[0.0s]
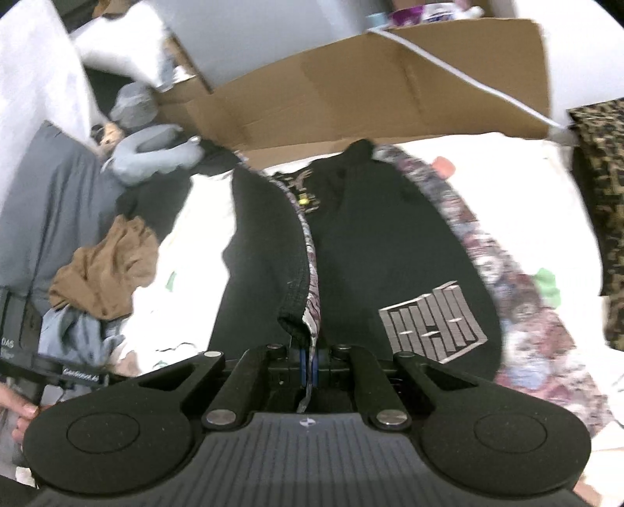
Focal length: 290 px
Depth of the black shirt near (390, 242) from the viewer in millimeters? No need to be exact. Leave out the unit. 343
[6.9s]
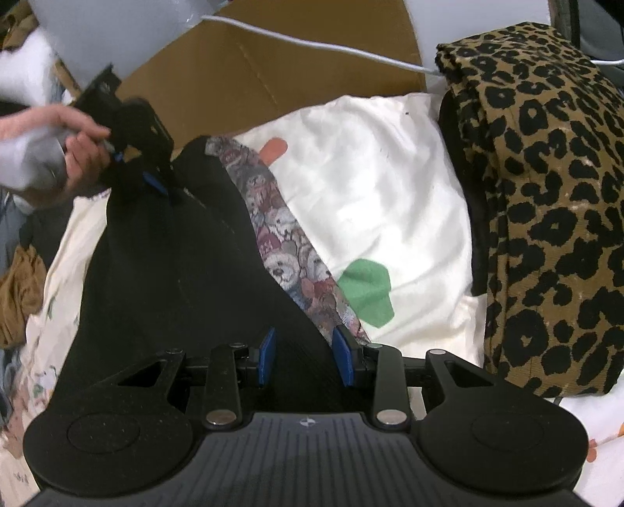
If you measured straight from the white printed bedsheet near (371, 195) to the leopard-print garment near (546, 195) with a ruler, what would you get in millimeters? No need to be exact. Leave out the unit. 147
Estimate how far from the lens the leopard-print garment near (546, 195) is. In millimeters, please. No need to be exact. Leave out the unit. 125
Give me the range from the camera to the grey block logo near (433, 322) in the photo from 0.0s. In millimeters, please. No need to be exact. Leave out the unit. 266
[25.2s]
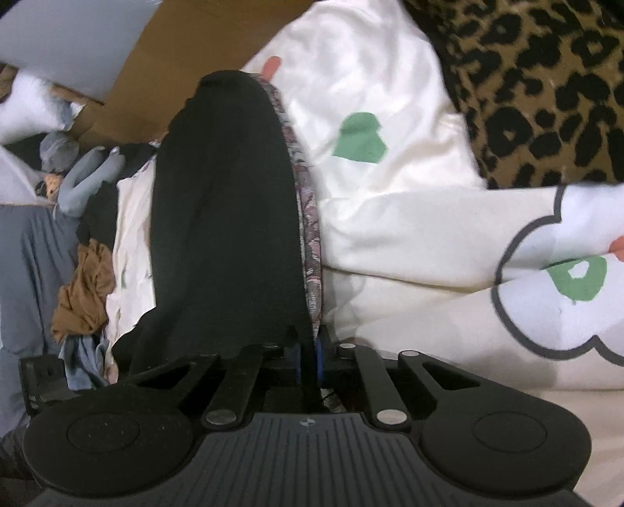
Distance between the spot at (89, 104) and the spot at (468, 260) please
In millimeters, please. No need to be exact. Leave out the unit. 1017
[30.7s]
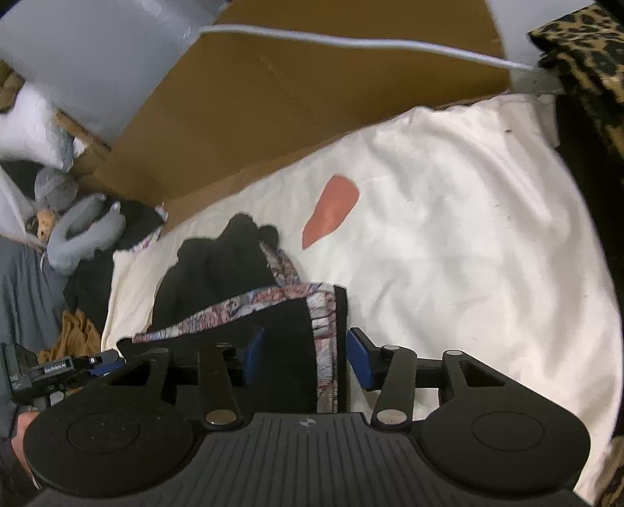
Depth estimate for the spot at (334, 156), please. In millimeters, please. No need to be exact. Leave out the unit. 316
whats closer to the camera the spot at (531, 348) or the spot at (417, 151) spot at (531, 348)
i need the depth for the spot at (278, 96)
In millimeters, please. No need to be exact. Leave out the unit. 339
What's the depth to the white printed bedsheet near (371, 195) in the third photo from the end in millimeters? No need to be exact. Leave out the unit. 242
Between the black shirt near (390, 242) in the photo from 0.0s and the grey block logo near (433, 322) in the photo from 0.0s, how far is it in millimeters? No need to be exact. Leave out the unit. 117
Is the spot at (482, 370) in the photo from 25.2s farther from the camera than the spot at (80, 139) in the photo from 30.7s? no
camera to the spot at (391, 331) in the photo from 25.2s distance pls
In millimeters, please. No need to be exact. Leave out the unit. 140
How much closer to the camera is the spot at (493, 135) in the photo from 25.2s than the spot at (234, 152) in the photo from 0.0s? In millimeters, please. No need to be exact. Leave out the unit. 675
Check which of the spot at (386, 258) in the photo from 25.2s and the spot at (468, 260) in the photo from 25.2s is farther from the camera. spot at (386, 258) in the photo from 25.2s
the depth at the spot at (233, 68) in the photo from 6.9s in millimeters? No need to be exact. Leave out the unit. 390
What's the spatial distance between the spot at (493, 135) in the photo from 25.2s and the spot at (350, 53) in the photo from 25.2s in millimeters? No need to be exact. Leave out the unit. 188
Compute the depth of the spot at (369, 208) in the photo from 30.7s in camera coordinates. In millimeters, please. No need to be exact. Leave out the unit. 254
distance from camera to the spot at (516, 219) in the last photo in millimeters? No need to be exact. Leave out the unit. 158
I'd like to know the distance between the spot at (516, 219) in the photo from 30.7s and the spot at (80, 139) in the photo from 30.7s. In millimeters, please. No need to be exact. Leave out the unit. 927
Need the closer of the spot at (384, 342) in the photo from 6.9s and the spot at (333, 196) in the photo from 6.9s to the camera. spot at (384, 342) in the photo from 6.9s
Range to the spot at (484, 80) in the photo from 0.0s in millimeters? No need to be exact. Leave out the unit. 331
